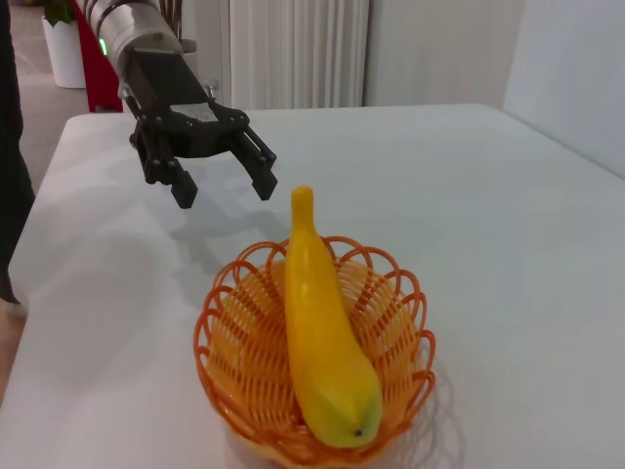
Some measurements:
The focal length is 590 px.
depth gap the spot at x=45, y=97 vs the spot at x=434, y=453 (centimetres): 281.7
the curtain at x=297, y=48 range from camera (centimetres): 155.3
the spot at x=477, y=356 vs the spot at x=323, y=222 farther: spot at x=323, y=222
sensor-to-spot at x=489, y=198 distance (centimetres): 59.7
